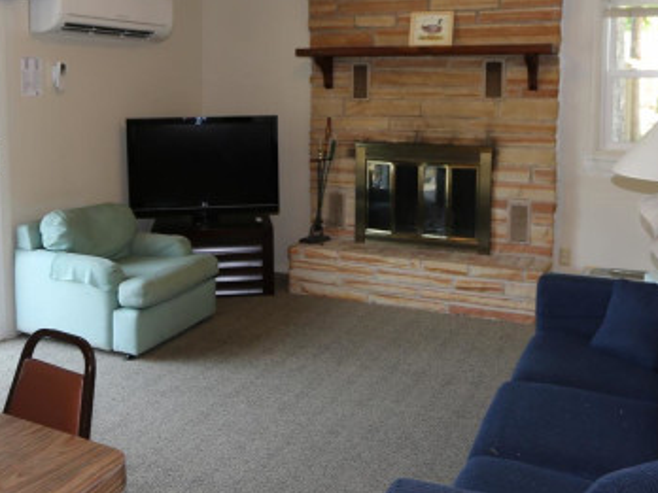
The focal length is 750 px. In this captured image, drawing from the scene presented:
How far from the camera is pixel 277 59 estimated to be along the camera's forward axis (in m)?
5.86

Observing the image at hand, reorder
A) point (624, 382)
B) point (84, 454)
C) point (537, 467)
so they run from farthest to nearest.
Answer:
point (624, 382) > point (537, 467) > point (84, 454)

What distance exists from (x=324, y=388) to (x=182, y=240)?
61.4 inches

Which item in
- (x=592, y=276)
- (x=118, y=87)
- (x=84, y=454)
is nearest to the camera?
(x=84, y=454)

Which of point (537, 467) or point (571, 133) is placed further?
point (571, 133)

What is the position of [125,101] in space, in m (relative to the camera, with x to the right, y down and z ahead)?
(-1.47, -1.05, 5.31)

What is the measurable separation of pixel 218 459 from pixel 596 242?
3.13m

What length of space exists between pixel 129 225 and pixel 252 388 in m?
1.62

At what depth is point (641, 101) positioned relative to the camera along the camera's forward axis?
493cm

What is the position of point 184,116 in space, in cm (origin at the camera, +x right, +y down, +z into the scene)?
(-111, -101, 566)

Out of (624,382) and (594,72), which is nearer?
(624,382)

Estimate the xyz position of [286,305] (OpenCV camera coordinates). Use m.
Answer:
(-0.30, 0.39, 5.32)

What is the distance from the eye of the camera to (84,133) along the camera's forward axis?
4977 mm

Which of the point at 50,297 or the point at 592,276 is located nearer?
the point at 592,276

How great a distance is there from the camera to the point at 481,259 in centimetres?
518

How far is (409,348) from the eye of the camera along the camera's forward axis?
4503 millimetres

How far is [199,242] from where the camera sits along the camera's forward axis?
5.27m

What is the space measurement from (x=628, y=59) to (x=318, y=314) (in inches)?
105

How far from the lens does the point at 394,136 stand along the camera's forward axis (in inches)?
217

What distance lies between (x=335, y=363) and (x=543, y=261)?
176 cm

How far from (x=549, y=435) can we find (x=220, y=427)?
1.60 meters

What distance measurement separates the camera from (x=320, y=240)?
5.65 metres

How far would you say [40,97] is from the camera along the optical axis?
181 inches
